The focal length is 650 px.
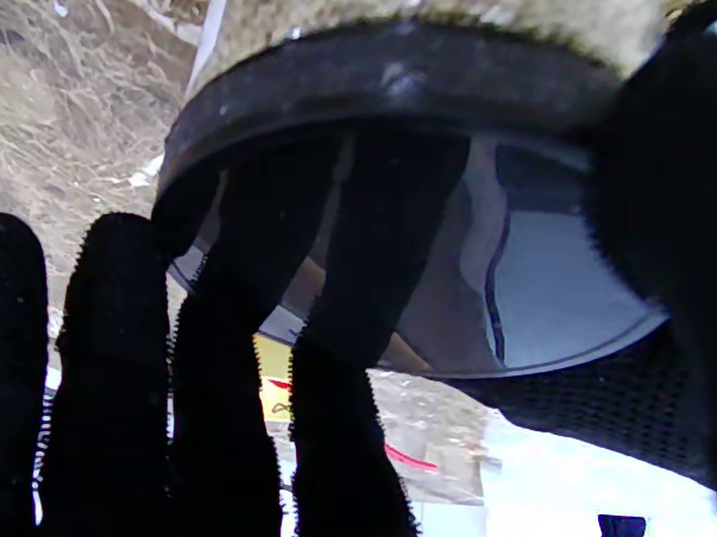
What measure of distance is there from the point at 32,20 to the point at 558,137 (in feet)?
0.556

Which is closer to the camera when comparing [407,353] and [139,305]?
[139,305]

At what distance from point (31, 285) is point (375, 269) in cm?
5.5

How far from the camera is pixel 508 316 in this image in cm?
11.7

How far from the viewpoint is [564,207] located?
0.094 metres

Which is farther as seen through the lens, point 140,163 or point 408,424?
point 408,424

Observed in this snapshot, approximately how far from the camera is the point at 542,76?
0.088 m

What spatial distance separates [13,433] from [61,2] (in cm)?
14.5

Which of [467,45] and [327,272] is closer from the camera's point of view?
[467,45]

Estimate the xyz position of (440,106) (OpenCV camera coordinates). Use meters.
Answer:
(0.009, -0.020, 0.084)

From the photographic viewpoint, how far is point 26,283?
0.292ft

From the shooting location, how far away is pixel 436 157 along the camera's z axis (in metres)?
0.088

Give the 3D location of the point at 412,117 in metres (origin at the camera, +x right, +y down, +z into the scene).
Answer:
(0.006, -0.018, 0.084)

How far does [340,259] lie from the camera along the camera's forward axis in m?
0.109

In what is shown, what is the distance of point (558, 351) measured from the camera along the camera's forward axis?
124mm

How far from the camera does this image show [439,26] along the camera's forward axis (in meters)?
0.088

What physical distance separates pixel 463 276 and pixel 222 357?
0.046m

